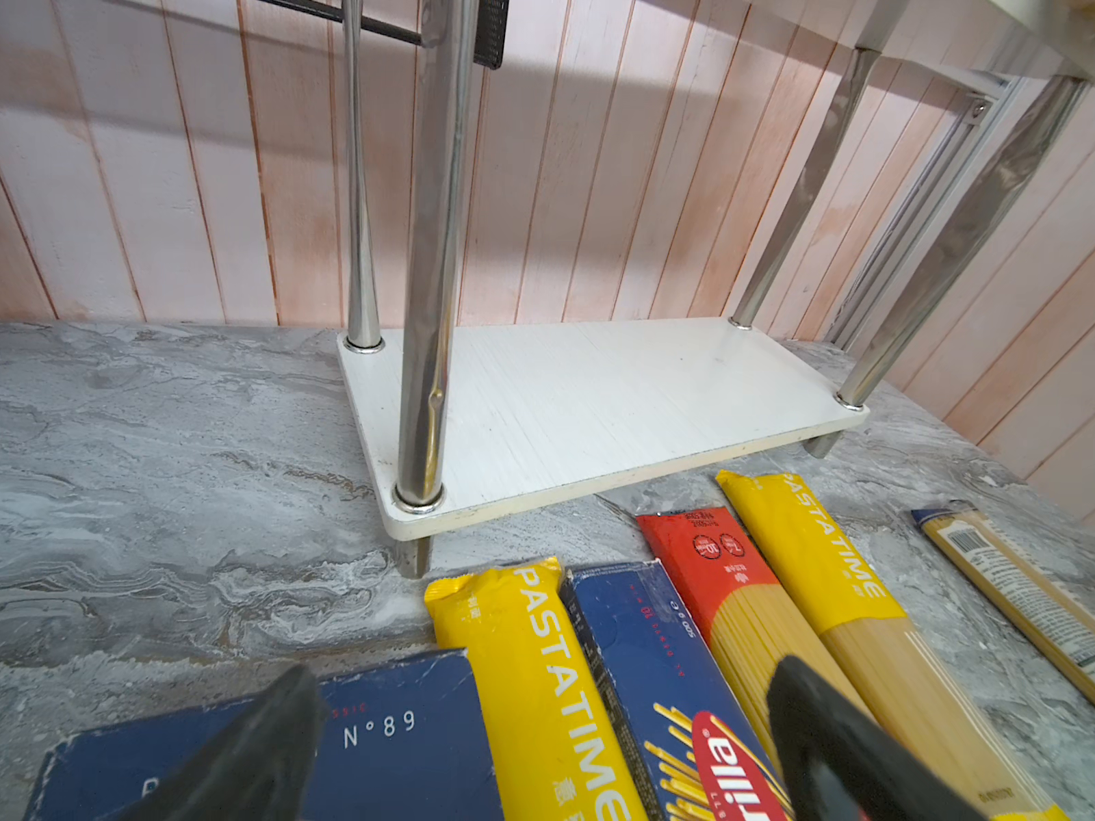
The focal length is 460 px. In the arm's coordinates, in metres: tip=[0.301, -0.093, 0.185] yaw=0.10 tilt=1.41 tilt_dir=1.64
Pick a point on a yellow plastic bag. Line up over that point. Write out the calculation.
Yellow plastic bag: pixel (499, 614)
Spot straight below the gripper: below the image
Offset right in the image ≈ 0.005 m
Offset up in the image ≈ 0.108 m
Image right, in the arm's axes = (cos(yaw), sin(yaw)) = (cos(0.10), sin(0.10)) = (0.995, 0.100)
Image up, in the arm's axes = (-sin(yaw), cos(yaw)) = (-0.100, 0.995)
Move = offset right · image right + offset up · image up = 0.005 · (0.995, 0.100) + 0.108 · (-0.100, 0.995) = (-0.006, 0.108) m
Target = tip + move = (0.301, -0.093) + (-0.006, 0.108) = (0.295, 0.015) m
Length of the move = √((-0.006)² + 0.108²) = 0.108 m
Lined up before moving (within 0.02 m)? 0.108 ≥ 0.02, so no
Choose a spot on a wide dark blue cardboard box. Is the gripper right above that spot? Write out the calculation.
Wide dark blue cardboard box: pixel (690, 745)
Spot straight below the gripper: below the image
Offset right in the image ≈ 0.102 m
Offset up in the image ≈ 0.048 m
Image right, in the arm's axes = (cos(yaw), sin(yaw)) = (cos(0.10), sin(0.10)) = (0.995, 0.100)
Image up, in the arm's axes = (-sin(yaw), cos(yaw)) = (-0.100, 0.995)
Move = offset right · image right + offset up · image up = 0.102 · (0.995, 0.100) + 0.048 · (-0.100, 0.995) = (0.097, 0.058) m
Target = tip + move = (0.301, -0.093) + (0.097, 0.058) = (0.398, -0.035) m
Length of the move = √(0.097² + 0.058²) = 0.113 m
Lined up (within 0.02 m)? 0.113 ≥ 0.02, so no
